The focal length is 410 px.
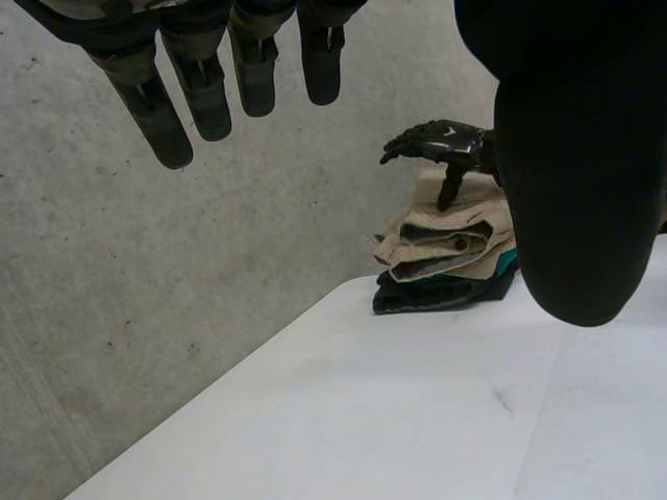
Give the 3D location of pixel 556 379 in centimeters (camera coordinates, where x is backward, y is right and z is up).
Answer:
(-40.6, 22.1, -12.6)

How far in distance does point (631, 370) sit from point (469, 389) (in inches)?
5.91

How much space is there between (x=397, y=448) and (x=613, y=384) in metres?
0.21

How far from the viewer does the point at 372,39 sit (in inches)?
51.21

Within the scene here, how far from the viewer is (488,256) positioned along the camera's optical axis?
1.990 ft

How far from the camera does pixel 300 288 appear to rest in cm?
92.0

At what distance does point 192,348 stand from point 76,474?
0.23 meters

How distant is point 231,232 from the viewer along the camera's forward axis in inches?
31.66

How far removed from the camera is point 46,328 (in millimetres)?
558

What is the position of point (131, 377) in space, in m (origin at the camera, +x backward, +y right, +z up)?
(-0.631, -0.315, -0.193)

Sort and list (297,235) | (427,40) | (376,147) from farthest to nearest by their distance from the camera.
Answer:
(427,40), (376,147), (297,235)

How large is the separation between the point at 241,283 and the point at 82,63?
0.45 meters

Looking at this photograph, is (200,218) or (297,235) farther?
(297,235)

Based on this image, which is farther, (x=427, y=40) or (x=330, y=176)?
(x=427, y=40)

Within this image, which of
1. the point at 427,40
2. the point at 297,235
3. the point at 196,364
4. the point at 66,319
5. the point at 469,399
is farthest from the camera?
the point at 427,40

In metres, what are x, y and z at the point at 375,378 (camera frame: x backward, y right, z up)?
(-0.530, 0.053, -0.163)

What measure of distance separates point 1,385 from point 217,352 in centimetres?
31.1

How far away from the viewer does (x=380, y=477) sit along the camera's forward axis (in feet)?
1.21

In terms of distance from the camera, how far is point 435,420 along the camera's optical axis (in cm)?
41.5

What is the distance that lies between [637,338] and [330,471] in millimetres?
342

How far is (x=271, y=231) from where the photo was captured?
2.887 feet

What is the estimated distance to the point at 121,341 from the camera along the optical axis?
626 mm

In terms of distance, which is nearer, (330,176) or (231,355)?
(231,355)
